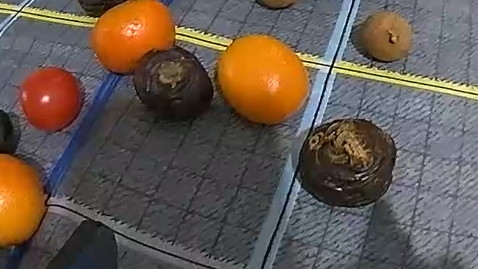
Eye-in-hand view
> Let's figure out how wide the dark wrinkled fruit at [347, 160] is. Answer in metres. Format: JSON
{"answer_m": 0.036}
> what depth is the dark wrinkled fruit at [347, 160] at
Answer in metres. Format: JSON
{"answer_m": 0.171}
